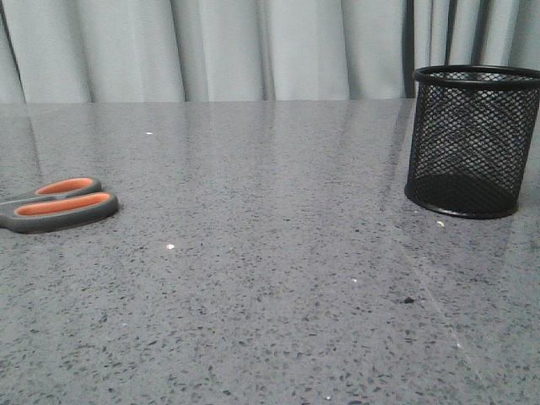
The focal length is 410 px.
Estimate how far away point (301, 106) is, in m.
0.712
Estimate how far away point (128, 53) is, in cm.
71.8
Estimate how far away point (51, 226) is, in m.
0.284
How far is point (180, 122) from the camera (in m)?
0.720
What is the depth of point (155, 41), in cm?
66.5
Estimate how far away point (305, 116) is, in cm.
72.0
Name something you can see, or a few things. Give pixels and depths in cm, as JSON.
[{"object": "black mesh metal bucket", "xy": [468, 149], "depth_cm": 28.1}, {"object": "pale grey curtain", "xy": [140, 50], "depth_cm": 67.1}]
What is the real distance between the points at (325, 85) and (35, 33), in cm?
47.2
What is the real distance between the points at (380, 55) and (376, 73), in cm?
3.1
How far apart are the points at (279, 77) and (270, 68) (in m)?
0.046
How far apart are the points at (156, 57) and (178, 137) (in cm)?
13.4
